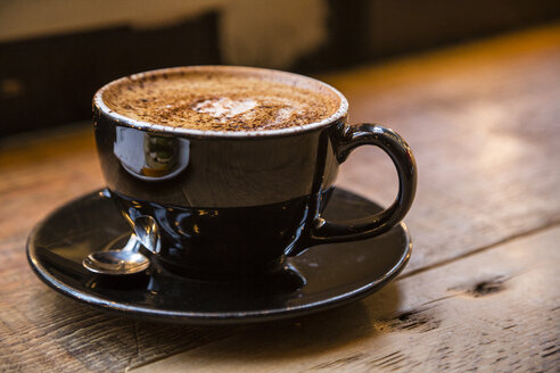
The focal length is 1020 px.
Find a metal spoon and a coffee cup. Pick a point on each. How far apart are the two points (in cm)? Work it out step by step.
Metal spoon: pixel (129, 251), depth ~ 42.2 cm
Coffee cup: pixel (235, 164), depth ~ 38.1 cm
Difference in the image plane ~ 5.8 cm
Depth difference = 42.2 - 38.1 = 4.1 cm
Distance = sqrt(difference in the image plane**2 + depth difference**2) = sqrt(5.8**2 + 4.1**2) = 7.1 cm
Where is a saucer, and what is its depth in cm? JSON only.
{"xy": [212, 298], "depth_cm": 39.6}
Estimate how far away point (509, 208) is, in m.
0.52
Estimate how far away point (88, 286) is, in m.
0.40
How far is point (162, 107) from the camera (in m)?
0.43
